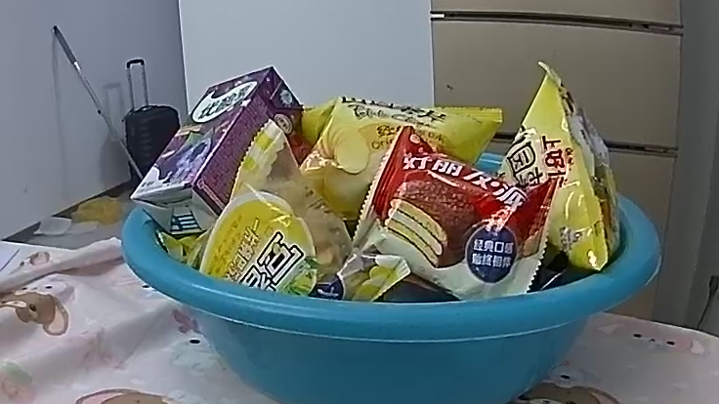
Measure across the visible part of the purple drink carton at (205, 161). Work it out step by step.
Real size: about 12.1 cm
Opposite edges: (156, 221), (278, 76)
Apparent size = sqrt((278 - 156)^2 + (221 - 76)^2) = 189 px
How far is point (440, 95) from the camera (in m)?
1.180
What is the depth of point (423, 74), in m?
1.668
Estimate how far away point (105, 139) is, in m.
3.419
